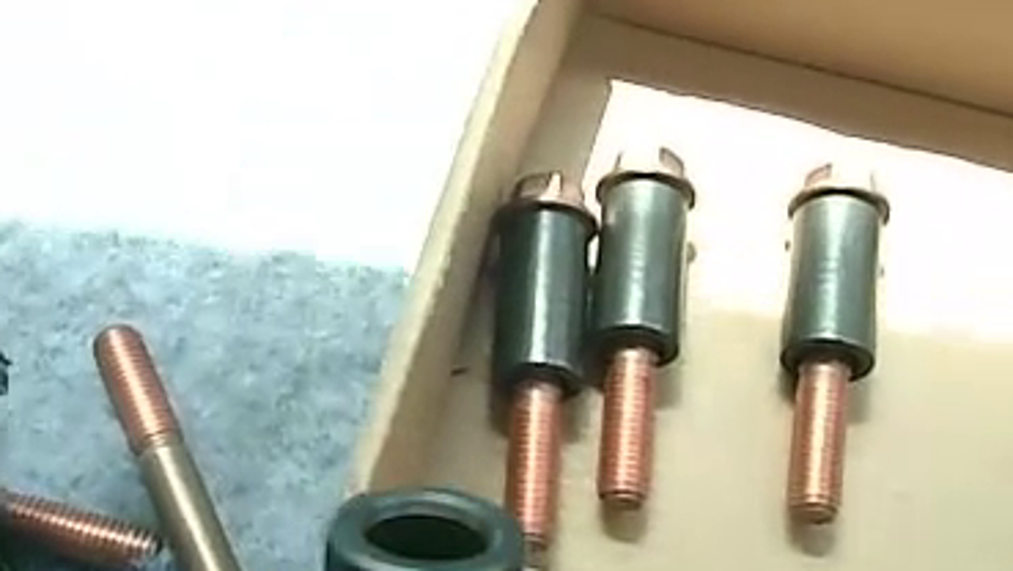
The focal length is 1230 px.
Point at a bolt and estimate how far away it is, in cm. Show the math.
Location: (835, 210)
Endpoints: (817, 523), (842, 173)
Span in the image = √((842 - 817)² + (523 - 173)²) = 351 px
True span ≈ 7.2 cm
Distance from the camera = focal length · true span / span in the image = 1230 · 7.2 / 351 = 25.2 cm
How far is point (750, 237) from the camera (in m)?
0.266
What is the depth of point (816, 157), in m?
0.277
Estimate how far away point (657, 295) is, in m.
0.238
